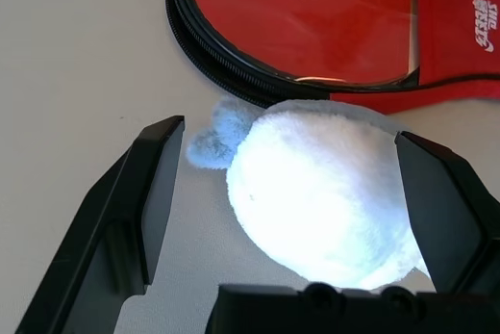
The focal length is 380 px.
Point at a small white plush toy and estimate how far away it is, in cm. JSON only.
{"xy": [311, 165], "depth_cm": 13.8}
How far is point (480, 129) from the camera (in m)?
0.228
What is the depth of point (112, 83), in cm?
21.3
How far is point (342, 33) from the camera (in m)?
0.232
